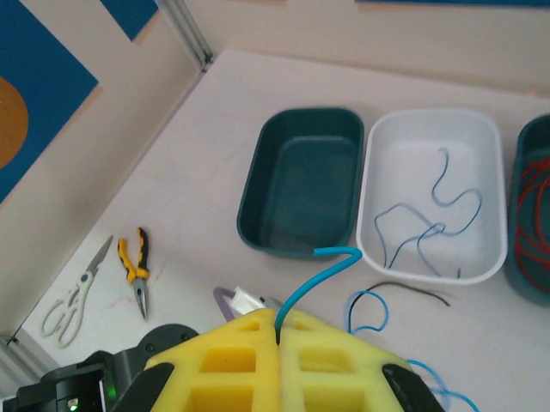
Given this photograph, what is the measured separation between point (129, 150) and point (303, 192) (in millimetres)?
429

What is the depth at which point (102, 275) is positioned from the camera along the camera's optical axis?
0.589 meters

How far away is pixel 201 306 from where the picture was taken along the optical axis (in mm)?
511

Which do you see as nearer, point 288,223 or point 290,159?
point 288,223

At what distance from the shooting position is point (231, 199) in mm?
583

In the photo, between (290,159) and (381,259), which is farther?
(290,159)

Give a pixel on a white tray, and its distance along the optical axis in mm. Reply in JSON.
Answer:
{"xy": [404, 154], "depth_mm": 521}

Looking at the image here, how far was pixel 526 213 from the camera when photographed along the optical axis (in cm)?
43.3

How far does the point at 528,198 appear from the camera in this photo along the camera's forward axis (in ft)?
1.442

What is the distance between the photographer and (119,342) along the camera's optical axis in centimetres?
52.3

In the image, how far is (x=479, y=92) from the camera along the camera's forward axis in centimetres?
53.6

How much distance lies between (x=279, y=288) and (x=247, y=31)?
529 millimetres

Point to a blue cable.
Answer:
(333, 270)

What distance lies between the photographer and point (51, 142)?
1.957 ft

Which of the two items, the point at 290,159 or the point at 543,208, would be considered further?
the point at 290,159

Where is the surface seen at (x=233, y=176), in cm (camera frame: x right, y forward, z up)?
(-7.1, 60.4, 5.3)

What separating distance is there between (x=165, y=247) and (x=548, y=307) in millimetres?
537

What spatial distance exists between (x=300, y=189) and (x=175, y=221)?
0.748ft

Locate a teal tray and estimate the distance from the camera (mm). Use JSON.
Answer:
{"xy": [305, 184], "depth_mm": 550}

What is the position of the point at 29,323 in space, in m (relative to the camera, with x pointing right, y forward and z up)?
(-0.429, 0.589, -0.207)
